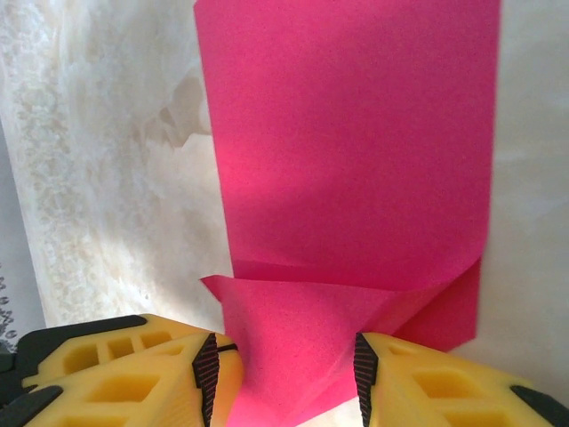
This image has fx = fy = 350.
Given the point at (340,208) and the point at (227,155), return the one farther from the camera.
Answer: the point at (227,155)
Need depth of the sheet located at (356,151) from the camera. No need to be exact. Don't use digits.
Answer: ten centimetres
what is distance of the point at (176,299) to the camera
No need to be exact. Don't use digits.
Answer: twenty centimetres
How much is the distance from the sheet located at (356,151) to the point at (176,299)? No need to be exact. Don't use digits.
Answer: fourteen centimetres
So how far away from us is the point at (253,263) in this picture? No need to be exact. Don't use digits.
Answer: fourteen centimetres
Give me the range from the camera to the point at (244,332). No need to be exact. Don't use digits.
Answer: fourteen centimetres
The point at (550,306) or the point at (236,155), which one's closer?
Answer: the point at (550,306)
I want to know how far the point at (244,332) is from the point at (550,306). No need to be exact. Don't use digits.
Answer: ten centimetres
